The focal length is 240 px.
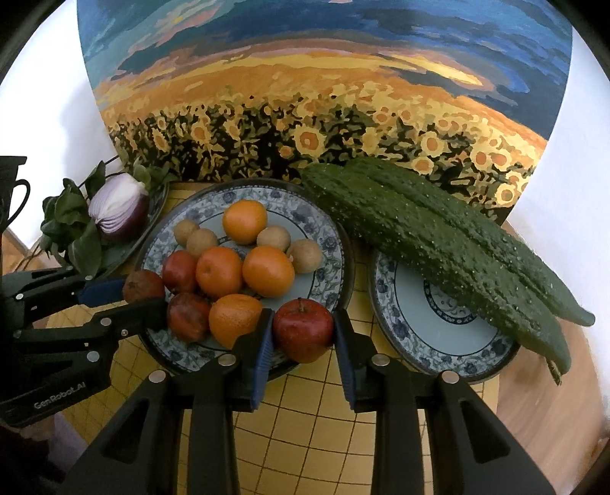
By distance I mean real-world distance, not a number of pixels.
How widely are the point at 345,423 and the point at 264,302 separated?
95 millimetres

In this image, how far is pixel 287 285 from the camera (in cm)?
14.2

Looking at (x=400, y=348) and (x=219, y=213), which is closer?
(x=400, y=348)

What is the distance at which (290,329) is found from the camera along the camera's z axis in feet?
0.331

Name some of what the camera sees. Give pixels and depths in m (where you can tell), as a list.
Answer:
- yellow gridded mat (305, 427): 0.113 m
- bright red apple (303, 329): 0.100 m
- sunflower painting (324, 114): 0.160 m
- cucumbers (439, 232): 0.123 m
- table (541, 388)

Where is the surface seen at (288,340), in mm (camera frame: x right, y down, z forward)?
(-8, 38, 101)

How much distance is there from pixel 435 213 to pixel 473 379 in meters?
0.112

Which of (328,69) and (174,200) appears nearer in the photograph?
(328,69)

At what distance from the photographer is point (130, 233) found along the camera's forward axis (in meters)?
0.171

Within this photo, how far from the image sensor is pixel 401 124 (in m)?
0.150

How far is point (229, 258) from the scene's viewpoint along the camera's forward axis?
142 mm

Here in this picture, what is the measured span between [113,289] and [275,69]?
198 mm

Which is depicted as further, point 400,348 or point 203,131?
point 203,131

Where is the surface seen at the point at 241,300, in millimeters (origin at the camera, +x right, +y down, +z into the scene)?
(-36, 25, 127)

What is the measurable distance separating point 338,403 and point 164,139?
0.292m

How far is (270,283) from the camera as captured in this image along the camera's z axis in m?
0.137

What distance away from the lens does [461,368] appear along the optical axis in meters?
0.115

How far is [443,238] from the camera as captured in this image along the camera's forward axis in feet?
0.396
